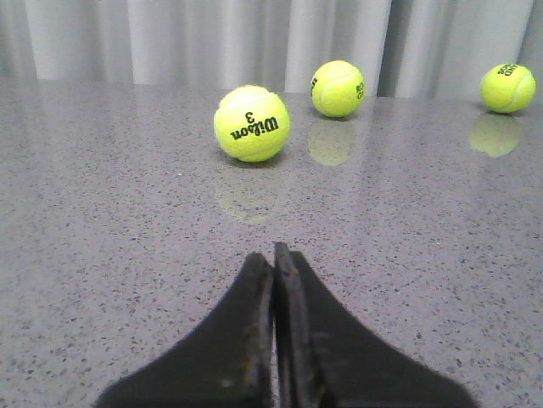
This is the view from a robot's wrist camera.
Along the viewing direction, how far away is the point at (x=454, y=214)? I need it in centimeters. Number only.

31.6

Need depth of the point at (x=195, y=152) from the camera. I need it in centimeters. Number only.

41.9

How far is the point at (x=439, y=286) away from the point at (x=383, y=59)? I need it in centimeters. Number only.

49.1

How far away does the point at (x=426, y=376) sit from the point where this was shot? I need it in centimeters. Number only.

6.1

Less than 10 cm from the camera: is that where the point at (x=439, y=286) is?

no

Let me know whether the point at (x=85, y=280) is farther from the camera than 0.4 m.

no

